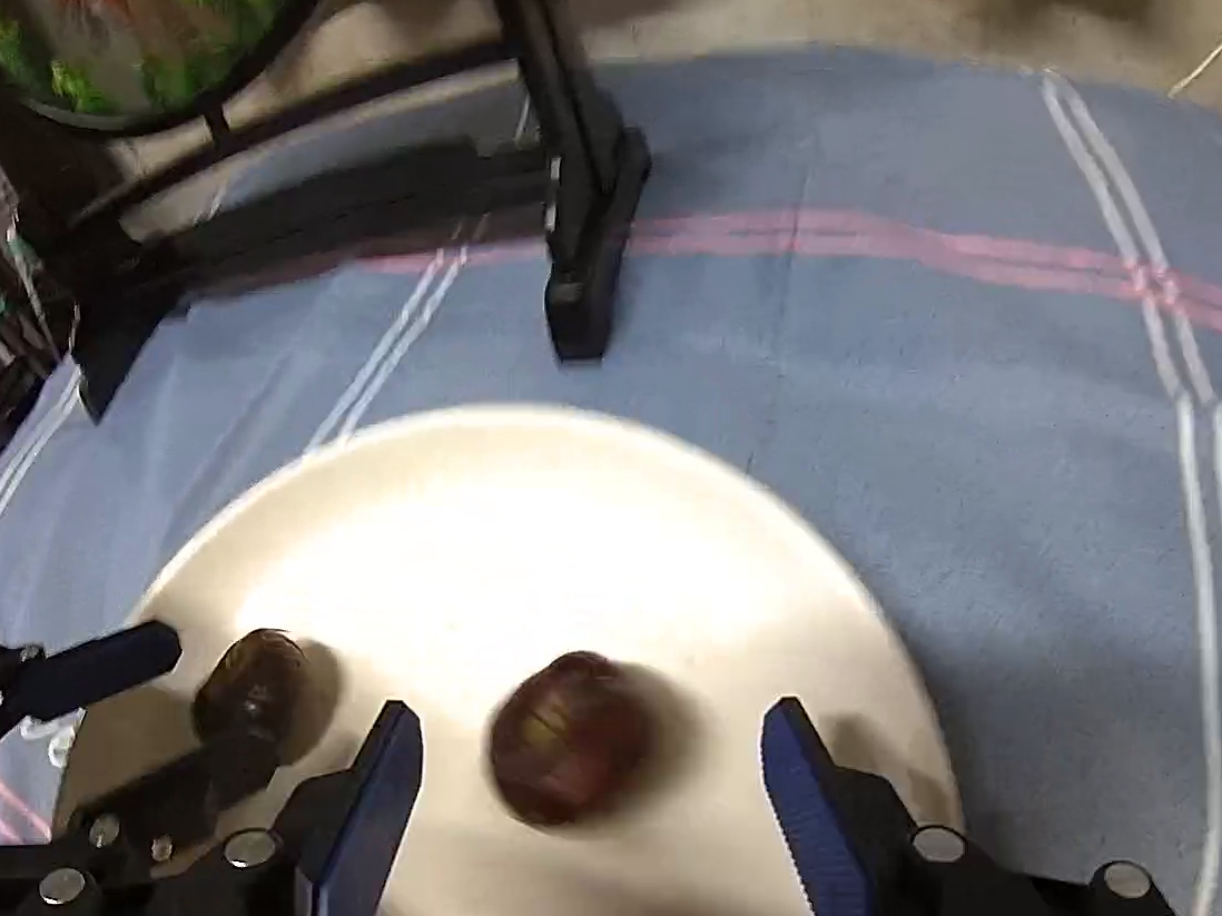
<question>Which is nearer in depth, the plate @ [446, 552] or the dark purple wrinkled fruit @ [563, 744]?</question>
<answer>dark purple wrinkled fruit</answer>
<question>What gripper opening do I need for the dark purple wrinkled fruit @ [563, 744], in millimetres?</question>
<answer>39</answer>
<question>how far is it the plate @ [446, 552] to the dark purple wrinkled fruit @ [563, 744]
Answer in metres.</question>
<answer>0.078</answer>
